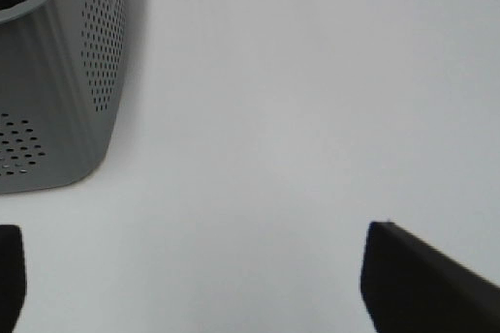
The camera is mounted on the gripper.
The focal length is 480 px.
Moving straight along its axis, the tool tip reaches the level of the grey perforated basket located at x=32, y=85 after 21.5 cm.
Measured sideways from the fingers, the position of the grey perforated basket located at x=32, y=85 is 10.6 cm left.
